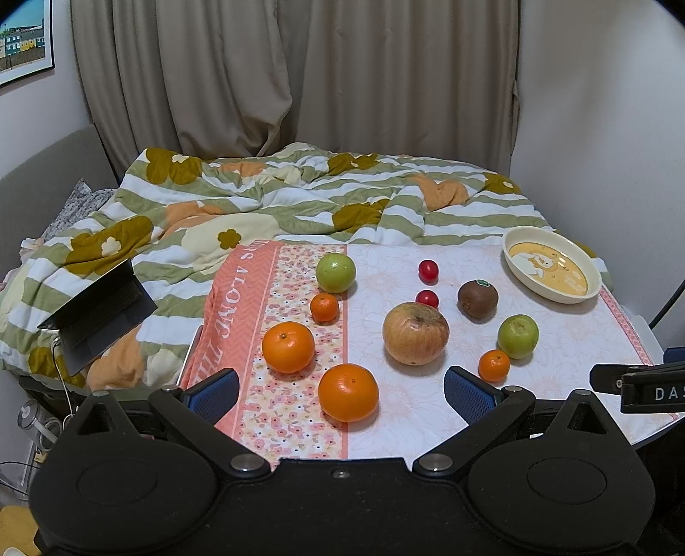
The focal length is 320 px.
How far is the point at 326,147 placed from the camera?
4.872 ft

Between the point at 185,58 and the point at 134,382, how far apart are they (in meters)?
1.339

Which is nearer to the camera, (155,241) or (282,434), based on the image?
(282,434)

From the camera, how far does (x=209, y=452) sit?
0.064 metres

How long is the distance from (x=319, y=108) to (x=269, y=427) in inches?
57.13

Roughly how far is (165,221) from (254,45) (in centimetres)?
84.8

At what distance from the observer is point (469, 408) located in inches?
4.55

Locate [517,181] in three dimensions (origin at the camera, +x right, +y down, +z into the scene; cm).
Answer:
(86.3, -57.7, 134.1)

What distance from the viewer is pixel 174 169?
1000 millimetres

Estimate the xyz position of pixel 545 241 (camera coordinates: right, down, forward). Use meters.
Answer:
(0.393, -0.111, 0.527)

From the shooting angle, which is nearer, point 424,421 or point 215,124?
point 424,421

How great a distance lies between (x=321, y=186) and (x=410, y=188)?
0.329 metres

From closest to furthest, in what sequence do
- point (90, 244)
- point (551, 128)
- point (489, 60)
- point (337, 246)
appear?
point (337, 246), point (90, 244), point (551, 128), point (489, 60)

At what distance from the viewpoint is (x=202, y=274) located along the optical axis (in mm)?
789

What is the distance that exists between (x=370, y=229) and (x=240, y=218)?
37.4cm

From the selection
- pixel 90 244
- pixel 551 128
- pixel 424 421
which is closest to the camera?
pixel 424 421

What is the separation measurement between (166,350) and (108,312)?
25.0cm

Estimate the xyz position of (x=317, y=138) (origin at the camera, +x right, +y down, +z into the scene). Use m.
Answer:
(-0.124, -0.787, 1.443)

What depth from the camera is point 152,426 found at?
0.085 meters

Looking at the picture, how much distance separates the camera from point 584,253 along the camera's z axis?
1.550 feet

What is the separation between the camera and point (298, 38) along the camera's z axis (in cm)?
106.7

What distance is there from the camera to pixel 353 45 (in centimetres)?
111.9
